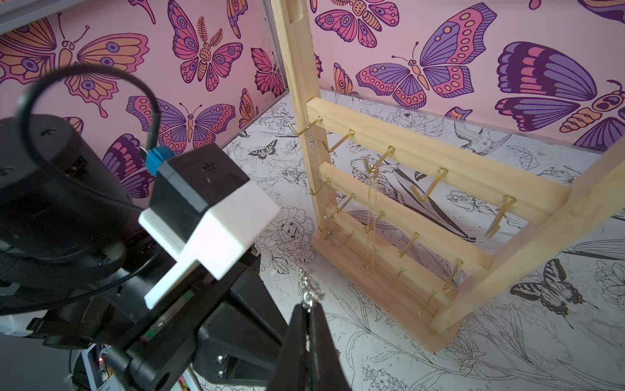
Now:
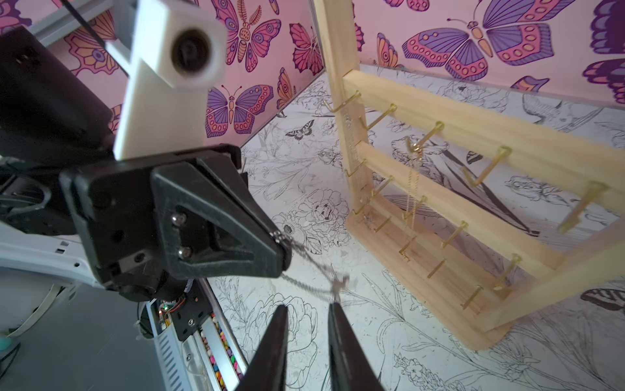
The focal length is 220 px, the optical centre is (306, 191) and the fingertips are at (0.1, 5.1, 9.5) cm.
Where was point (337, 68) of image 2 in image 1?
[300, 94]
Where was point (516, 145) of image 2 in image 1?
[451, 167]
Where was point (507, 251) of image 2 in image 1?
[452, 257]
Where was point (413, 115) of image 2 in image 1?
[369, 139]
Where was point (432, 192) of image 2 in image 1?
[388, 207]
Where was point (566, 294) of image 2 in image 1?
[497, 289]
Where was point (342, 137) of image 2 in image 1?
[306, 157]
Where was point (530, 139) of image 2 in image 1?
[460, 162]
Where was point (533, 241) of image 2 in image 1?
[471, 246]
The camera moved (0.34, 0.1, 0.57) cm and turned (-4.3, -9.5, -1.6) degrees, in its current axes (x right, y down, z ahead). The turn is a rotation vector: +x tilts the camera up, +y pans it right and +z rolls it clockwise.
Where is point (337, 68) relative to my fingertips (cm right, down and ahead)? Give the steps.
In image 1: (300, 94)
Lens distortion: small
Corrected for the turn = (300, 94) rotated by (4.3, 9.5, 1.6) degrees = (340, 73)
Shift in y = 73 - 68 = 5 px, too small to triangulate
Depth by eye ≈ 20.7 cm
Right of the camera ≈ 2.8 cm
Down from the camera ≈ -10.8 cm
From the fingertips = (right, down, depth) - fingertips = (2.8, -10.8, 20.7) - (0.1, 5.1, 9.5) = (2.7, -15.9, 11.2) cm
Would closing now pinch that exact spot? no
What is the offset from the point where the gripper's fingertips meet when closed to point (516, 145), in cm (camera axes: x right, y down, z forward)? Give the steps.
In image 1: (451, 167)
Lens distortion: small
Corrected for the turn = (451, 167) rotated by (4.3, 9.5, 1.6) degrees = (514, 151)
Shift in y = 151 - 145 = 6 px, too small to triangulate
Depth by eye ≈ 12.8 cm
Right of the camera ≈ 12.3 cm
Down from the camera ≈ -2.5 cm
From the fingertips = (right, down, depth) - fingertips = (12.3, -2.5, 12.8) - (0.1, 5.1, 9.5) = (12.2, -7.6, 3.3) cm
Would closing now pinch that exact spot? no
